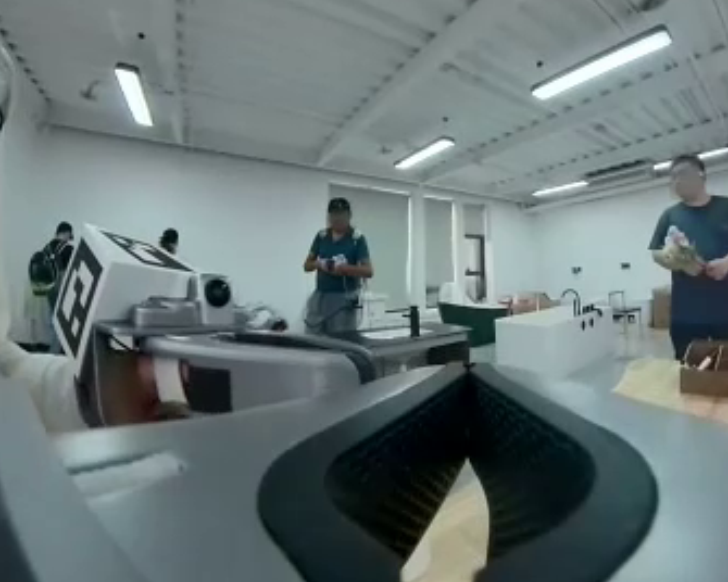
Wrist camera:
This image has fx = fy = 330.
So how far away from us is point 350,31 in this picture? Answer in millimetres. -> 2025
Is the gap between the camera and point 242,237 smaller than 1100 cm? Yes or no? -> Yes.
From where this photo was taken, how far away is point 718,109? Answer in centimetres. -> 185.1
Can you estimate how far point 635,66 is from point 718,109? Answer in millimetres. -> 1560
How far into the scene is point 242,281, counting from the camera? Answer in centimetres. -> 468.6
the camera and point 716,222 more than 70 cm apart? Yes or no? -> Yes.
